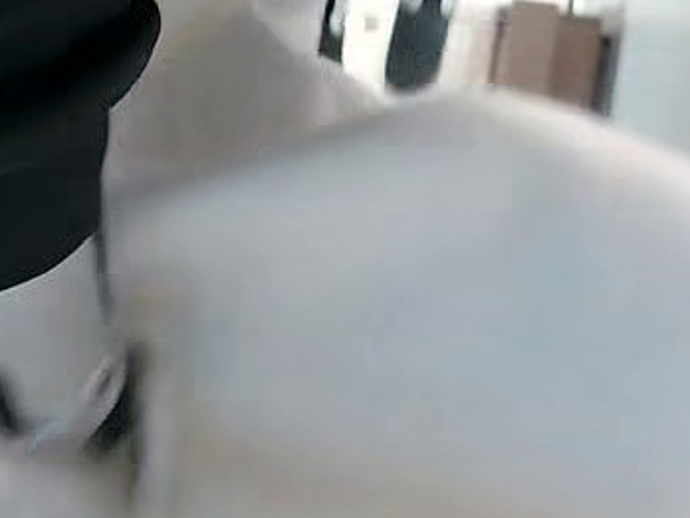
Q1. Calculate the distance from the surface at (8,233) to the surface at (82,114). Measure in millimetres. Format: JSON
A1. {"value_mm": 19}

Q2. Compute the depth of the surface at (48,201) in camera coordinates. Measure in millimetres. Format: JSON
A2. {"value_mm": 72}

Q3. Distance from the surface at (58,165) to the surface at (48,201)? Measure in millimetres. Format: JSON
A3. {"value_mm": 5}

Q4. Along the viewing direction, how far away is the surface at (8,233)? Measure in millimetres. Format: JSON
A4. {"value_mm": 72}

Q5. What's the distance from my viewpoint to the surface at (58,165)? Measure in millimetres. Format: JSON
A5. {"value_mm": 70}

Q6. Let me know the depth of the surface at (82,114). Measure in millimetres. Format: JSON
A6. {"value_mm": 66}

